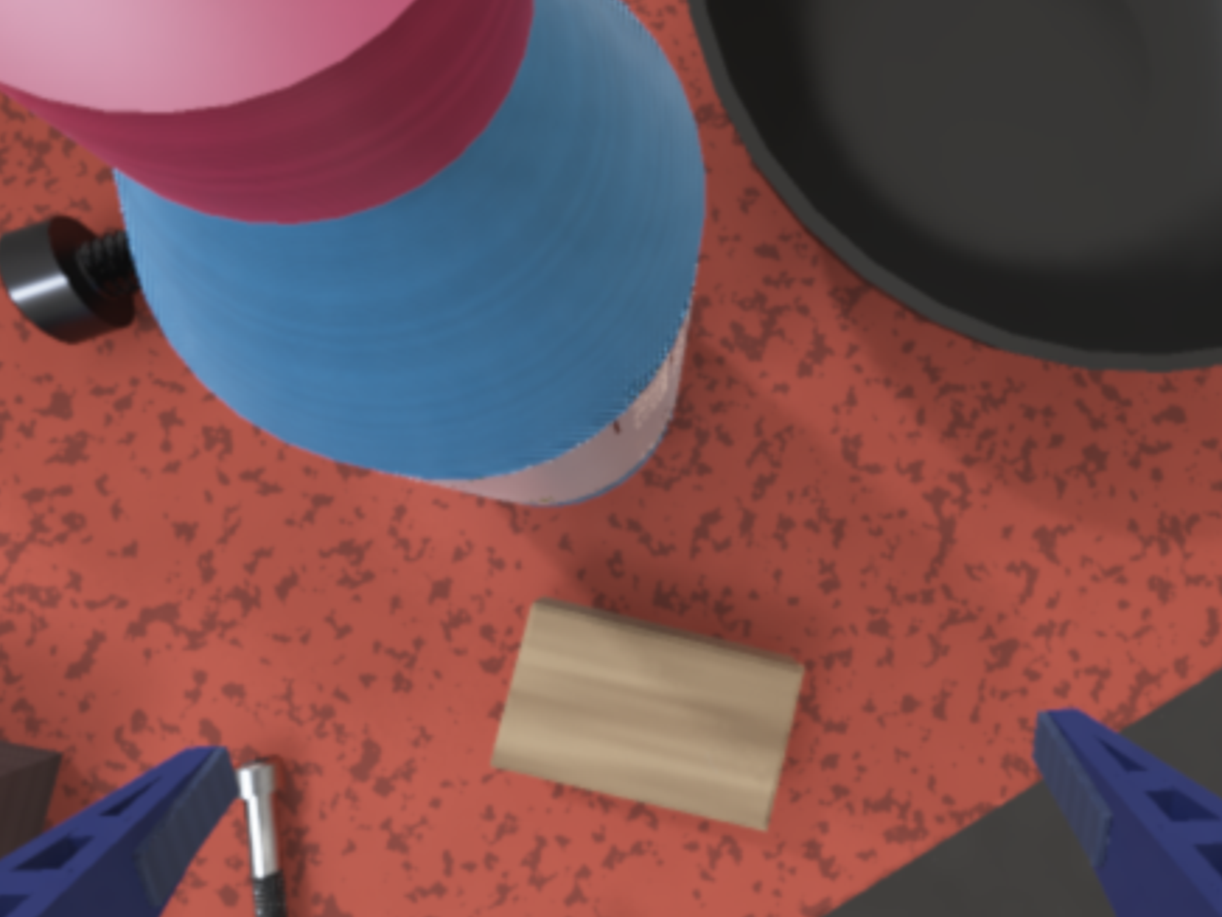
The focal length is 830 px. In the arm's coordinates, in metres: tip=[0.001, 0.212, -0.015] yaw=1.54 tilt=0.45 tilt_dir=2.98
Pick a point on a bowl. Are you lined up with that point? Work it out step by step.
Bowl: pixel (1116, 49)
Going straight down, the gripper lands at: (640, 676)
Gap right in the picture ≈ 0.111 m
Gap up in the picture ≈ 0.130 m
Picture right, in the arm's axes = (cos(yaw), sin(yaw)) = (cos(1.54), sin(1.54)) = (0.031, 1.000)
Picture up, in the arm's axes = (-sin(yaw), cos(yaw)) = (-1.000, 0.031)
Move = gap right × picture right + gap up × picture up = 0.111 × (0.031, 1.000) + 0.130 × (-1.000, 0.031) = (-0.127, 0.115) m
Target = tip + move = (0.001, 0.212) + (-0.127, 0.115) = (-0.126, 0.327) m
Distance to move = √((-0.127)² + 0.115²) = 0.171 m
Lined up (within 0.02 m)? 0.171 ≥ 0.02, so no
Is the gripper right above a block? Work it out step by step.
Block: pixel (648, 713)
Going straight down, the gripper lands at: (640, 676)
Gap right in the picture ≈ 0.001 m
Gap up in the picture ≈ -0.006 m
Picture right, in the arm's axes = (cos(yaw), sin(yaw)) = (cos(1.54), sin(1.54)) = (0.031, 1.000)
Picture up, in the arm's axes = (-sin(yaw), cos(yaw)) = (-1.000, 0.031)
Move = gap right × picture right + gap up × picture up = 0.001 × (0.031, 1.000) + (-0.006) × (-1.000, 0.031) = (0.006, 0.001) m
Target = tip + move = (0.001, 0.212) + (0.006, 0.001) = (0.007, 0.213) m
Distance to move = √(0.006² + 0.001²) = 0.006 m
Lined up (within 0.02 m)? 0.006 < 0.02, so yes
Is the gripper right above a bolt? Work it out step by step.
Bolt: pixel (267, 870)
Going straight down, the gripper lands at: (640, 676)
Gap right in the picture ≈ -0.072 m
Gap up in the picture ≈ -0.033 m
Picture right, in the arm's axes = (cos(yaw), sin(yaw)) = (cos(1.54), sin(1.54)) = (0.031, 1.000)
Picture up, in the arm's axes = (-sin(yaw), cos(yaw)) = (-1.000, 0.031)
Move = gap right × picture right + gap up × picture up = -0.072 × (0.031, 1.000) + (-0.033) × (-1.000, 0.031) = (0.031, -0.073) m
Target = tip + move = (0.001, 0.212) + (0.031, -0.073) = (0.032, 0.139) m
Distance to move = √(0.031² + (-0.073)²) = 0.079 m
Lined up (within 0.02 m)? 0.079 ≥ 0.02, so no
